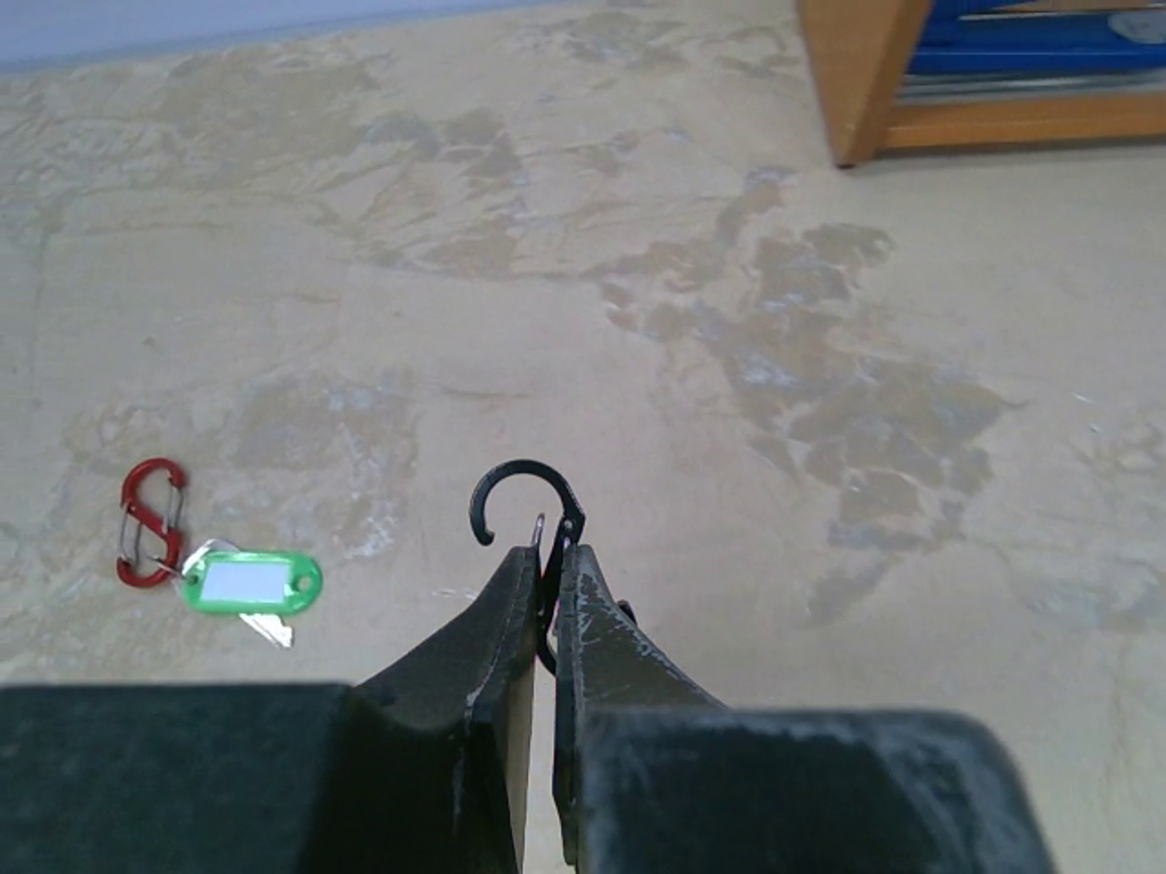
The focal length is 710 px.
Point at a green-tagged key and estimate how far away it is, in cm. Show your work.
Position in the image: (281, 583)
Opposite edges: (183, 583), (321, 583)
Size in pixels = 321 − 183 = 138 px
Actual size ≈ 5.0 cm
Depth = focal length × actual size ÷ size in pixels = 710 × 5.0 ÷ 138 = 25.7 cm
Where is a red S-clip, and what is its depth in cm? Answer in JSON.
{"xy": [164, 527], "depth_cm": 25.7}
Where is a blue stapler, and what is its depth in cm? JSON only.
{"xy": [966, 40], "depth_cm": 32.2}
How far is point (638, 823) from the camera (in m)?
0.029
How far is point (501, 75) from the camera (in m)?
0.357
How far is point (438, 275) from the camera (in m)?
0.307
